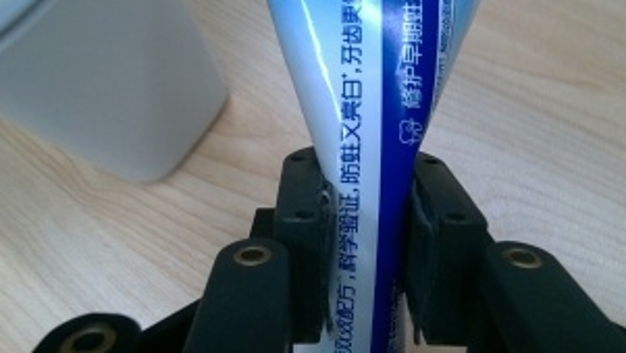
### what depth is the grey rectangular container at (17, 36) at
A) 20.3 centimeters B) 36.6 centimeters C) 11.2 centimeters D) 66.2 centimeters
C

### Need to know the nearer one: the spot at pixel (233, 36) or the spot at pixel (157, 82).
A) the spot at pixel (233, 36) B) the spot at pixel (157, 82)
B

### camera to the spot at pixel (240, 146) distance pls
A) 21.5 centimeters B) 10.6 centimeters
A

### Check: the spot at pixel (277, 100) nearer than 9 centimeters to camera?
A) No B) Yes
A

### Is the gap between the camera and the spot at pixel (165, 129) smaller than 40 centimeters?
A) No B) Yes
B

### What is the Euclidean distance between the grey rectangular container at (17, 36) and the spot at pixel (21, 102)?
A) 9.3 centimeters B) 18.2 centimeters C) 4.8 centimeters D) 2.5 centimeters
D

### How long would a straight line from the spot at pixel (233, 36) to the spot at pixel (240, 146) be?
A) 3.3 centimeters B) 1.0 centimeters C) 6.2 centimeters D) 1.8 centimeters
C

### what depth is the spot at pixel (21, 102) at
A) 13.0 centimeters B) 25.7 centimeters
A

